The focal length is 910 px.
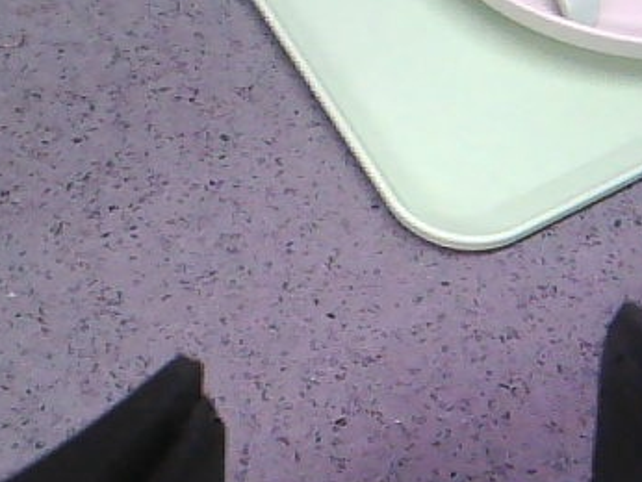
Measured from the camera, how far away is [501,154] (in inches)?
13.54

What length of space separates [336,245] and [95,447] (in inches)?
9.46

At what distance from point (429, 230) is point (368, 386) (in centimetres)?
5.9

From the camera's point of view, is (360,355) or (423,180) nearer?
(360,355)

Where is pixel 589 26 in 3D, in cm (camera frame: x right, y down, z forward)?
(10.2, -8.2, 33.8)

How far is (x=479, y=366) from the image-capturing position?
0.994 ft

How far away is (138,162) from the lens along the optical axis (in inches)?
13.78

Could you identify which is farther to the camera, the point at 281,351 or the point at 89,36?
the point at 89,36

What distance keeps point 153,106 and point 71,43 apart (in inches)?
1.88

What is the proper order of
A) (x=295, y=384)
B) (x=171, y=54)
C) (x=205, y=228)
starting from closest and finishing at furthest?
(x=295, y=384), (x=205, y=228), (x=171, y=54)

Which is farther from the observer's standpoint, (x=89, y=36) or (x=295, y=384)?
(x=89, y=36)

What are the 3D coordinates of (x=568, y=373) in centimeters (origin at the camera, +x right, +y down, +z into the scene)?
(8.3, 4.5, 30.0)

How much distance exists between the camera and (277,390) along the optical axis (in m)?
0.302

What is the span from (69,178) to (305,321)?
0.344 ft

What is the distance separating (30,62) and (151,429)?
311 mm

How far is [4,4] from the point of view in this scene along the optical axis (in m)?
0.392

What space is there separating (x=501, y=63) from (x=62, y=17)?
18.1 cm

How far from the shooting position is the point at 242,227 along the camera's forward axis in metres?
0.334

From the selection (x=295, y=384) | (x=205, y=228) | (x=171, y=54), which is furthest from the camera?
(x=171, y=54)

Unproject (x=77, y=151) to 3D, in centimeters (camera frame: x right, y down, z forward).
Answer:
(-9.0, -3.4, 35.3)

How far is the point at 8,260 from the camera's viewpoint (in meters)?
0.330

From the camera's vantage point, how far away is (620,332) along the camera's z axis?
113 mm

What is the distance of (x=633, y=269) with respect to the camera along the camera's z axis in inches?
12.56
